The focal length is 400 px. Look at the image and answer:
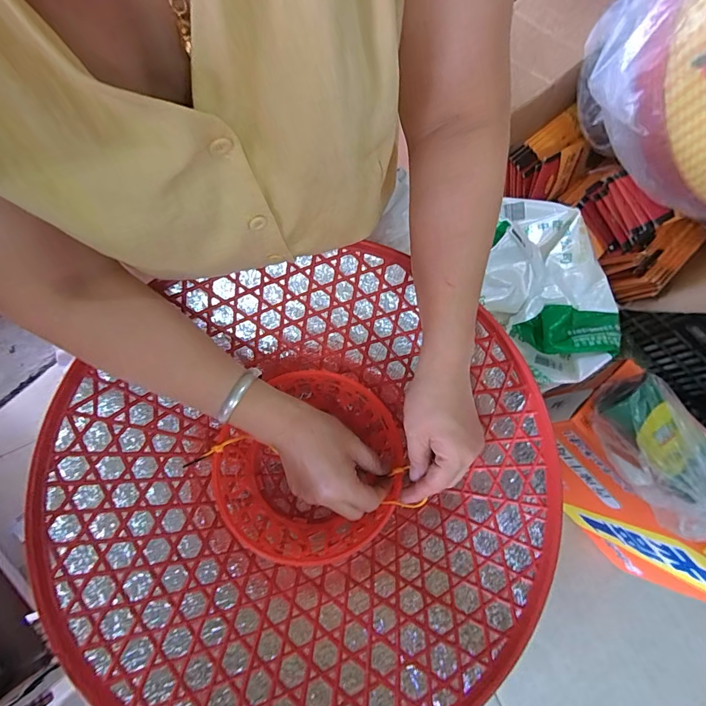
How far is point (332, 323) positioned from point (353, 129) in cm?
21.2

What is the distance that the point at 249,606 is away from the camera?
1.147ft

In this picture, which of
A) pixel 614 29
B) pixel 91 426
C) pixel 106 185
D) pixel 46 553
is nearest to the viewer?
pixel 106 185

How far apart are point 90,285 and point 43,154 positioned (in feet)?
0.407

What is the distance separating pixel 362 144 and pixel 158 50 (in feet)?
0.385

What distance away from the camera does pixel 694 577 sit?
27.46 inches

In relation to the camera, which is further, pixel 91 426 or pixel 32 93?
pixel 91 426

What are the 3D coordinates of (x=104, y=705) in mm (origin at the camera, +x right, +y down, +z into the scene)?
(-169, 240, 271)

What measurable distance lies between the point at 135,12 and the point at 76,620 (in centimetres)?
37.9

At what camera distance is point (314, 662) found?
0.324m

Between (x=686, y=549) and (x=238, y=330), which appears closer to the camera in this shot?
(x=238, y=330)

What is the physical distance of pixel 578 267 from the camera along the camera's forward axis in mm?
578

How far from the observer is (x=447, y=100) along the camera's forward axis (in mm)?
278

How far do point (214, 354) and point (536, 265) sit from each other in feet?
1.459

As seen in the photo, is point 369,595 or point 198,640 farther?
point 369,595

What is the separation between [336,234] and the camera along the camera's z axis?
0.341 m

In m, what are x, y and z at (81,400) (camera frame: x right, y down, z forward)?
(-0.233, 0.040, 0.342)

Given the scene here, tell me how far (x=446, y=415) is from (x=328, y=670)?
0.224m

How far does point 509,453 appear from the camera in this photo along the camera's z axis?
1.191ft

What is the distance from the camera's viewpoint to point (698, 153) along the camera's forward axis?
55.8 centimetres

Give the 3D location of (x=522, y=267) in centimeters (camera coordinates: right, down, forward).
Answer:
(23.3, -11.8, 55.0)

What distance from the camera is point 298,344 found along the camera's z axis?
430mm

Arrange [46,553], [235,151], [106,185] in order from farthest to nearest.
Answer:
[46,553], [235,151], [106,185]
